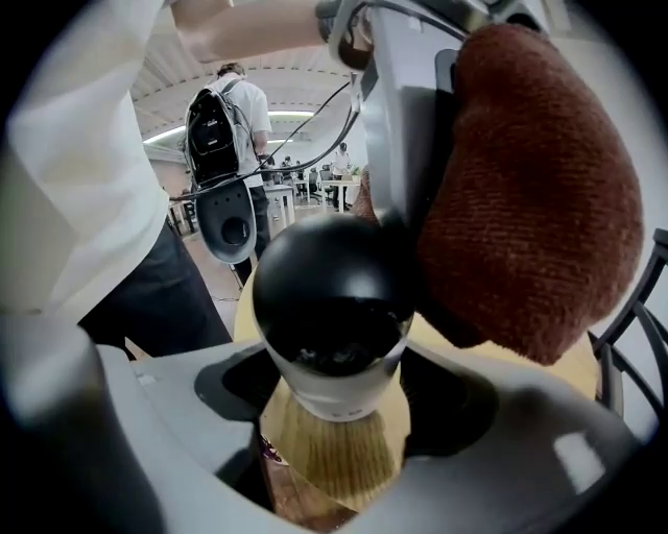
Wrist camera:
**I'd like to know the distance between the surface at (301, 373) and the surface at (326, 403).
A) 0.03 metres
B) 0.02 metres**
A

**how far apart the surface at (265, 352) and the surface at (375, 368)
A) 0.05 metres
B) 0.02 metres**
A

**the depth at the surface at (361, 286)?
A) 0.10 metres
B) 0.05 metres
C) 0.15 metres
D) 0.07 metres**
B

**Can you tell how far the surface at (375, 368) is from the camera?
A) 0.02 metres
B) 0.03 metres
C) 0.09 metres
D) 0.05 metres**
D

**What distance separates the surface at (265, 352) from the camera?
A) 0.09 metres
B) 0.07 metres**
B

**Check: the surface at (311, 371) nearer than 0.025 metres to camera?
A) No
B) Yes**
A

